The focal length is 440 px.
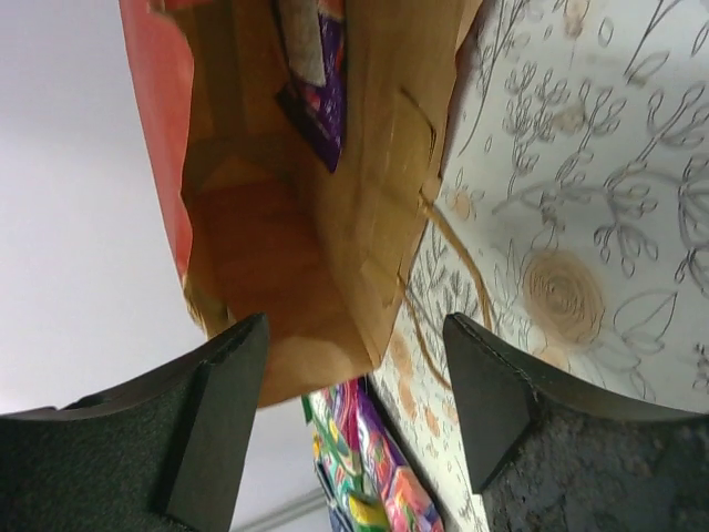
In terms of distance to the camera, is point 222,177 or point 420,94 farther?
point 222,177

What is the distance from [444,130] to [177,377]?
16.1 cm

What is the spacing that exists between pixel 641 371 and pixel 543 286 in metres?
0.046

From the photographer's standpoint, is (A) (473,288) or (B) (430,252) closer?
(A) (473,288)

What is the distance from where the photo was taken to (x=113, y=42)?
1.536ft

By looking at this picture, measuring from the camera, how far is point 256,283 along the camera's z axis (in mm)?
433

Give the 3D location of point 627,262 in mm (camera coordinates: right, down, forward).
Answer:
(83, -3, 133)

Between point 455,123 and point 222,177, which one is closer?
point 455,123

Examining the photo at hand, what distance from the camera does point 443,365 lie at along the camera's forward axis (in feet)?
0.881

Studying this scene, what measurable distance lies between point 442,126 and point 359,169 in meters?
0.115

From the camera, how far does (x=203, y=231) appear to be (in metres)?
0.454

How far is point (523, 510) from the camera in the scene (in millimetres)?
82

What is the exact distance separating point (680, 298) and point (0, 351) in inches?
29.08

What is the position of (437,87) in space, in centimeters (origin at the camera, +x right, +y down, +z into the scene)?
(3.6, -8.4, 19.7)

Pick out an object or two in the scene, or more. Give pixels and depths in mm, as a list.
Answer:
- glossy purple packet [319, 105]: 307 mm

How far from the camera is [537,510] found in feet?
0.248

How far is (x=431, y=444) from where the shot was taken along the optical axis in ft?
1.046

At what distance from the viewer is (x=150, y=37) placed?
0.448 feet
